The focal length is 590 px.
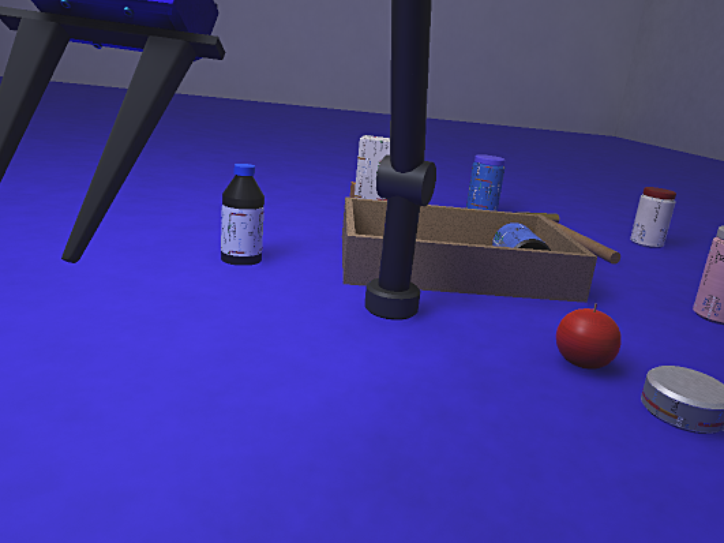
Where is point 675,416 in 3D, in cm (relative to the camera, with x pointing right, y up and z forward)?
(31.3, -14.5, 57.7)

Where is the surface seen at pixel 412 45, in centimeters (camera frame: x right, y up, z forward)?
(5.5, 24.5, 63.7)

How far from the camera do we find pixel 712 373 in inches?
27.90

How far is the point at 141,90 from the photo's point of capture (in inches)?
11.67

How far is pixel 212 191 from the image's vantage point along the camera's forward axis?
1.362 m

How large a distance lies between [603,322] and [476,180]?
0.779 meters

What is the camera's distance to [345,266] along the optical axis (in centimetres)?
87.1

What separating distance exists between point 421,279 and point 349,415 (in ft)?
1.193

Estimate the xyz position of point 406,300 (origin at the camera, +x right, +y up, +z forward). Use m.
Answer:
(0.059, -0.038, 0.764)

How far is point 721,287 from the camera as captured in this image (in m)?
0.852

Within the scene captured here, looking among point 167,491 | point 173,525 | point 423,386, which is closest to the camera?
point 173,525

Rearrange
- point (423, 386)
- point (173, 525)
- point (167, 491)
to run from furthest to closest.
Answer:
1. point (423, 386)
2. point (167, 491)
3. point (173, 525)

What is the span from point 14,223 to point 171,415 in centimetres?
65.4

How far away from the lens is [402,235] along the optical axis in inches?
29.42

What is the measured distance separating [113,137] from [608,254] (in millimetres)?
1021

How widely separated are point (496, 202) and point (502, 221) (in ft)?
1.003

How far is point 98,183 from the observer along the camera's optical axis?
28.3 cm

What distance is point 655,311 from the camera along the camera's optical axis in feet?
2.938

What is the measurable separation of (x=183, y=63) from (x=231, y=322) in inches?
17.85

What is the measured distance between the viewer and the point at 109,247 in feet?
3.067

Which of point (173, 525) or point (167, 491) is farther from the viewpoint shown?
point (167, 491)

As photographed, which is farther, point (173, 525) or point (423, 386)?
point (423, 386)
